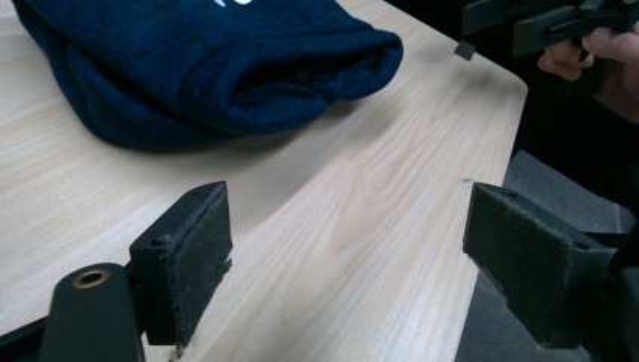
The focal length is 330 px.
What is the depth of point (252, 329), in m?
0.127
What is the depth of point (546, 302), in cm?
6.6
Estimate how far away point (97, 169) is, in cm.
15.0
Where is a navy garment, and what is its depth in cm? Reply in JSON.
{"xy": [183, 73], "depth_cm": 13.8}
